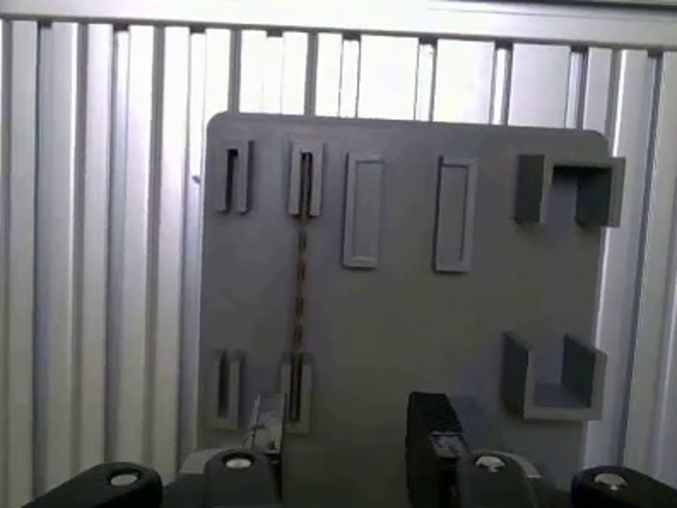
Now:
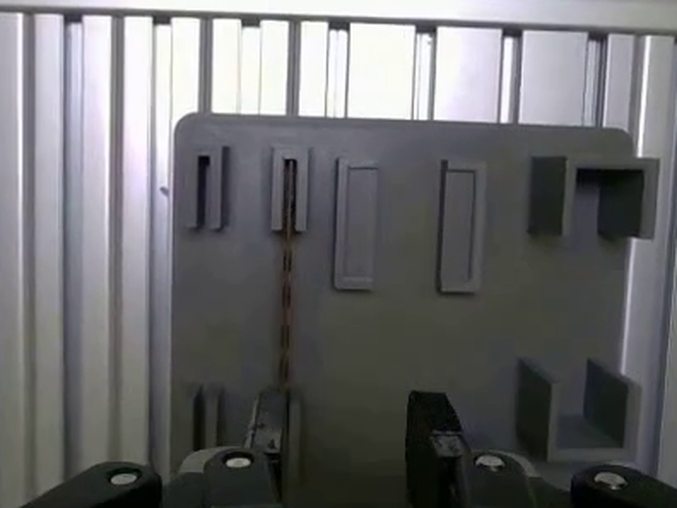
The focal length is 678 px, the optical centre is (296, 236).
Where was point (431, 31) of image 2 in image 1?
[432, 43]
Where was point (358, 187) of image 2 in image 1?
[365, 178]
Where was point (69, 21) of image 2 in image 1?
[117, 30]
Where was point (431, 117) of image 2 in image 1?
[431, 118]
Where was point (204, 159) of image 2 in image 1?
[232, 152]
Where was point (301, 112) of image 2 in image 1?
[317, 112]
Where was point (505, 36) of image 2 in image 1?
[497, 48]
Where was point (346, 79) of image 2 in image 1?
[357, 83]
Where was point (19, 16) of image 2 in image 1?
[75, 25]
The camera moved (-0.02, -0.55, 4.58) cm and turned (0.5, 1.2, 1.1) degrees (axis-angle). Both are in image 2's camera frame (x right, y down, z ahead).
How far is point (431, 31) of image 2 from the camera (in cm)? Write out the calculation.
Same point in image 1: (432, 43)
Lens distortion: small
With the camera's turn undone = (432, 43) rotated by (-0.5, -1.2, -1.1) degrees = (413, 48)
Parallax in x = 413 - 431 = -18 px
Pixels from centre = 413 - 296 = 117 px
Depth = (focal length · move right - pixels from centre · move ahead) / parallax = (678 · (-0.02) - 117 · 4.58) / (-18) = (-13.56 - 535.86) / (-18) = -549.42 / (-18) = 30.5 cm
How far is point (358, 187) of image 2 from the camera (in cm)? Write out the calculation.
Same point in image 1: (365, 178)
Lens distortion: small
With the camera's turn undone = (365, 178) rotated by (-0.5, -1.2, -1.1) degrees = (350, 183)
Parallax in x = 350 - 358 = -8 px, too small to triangulate
Depth ≈ 29.5 cm
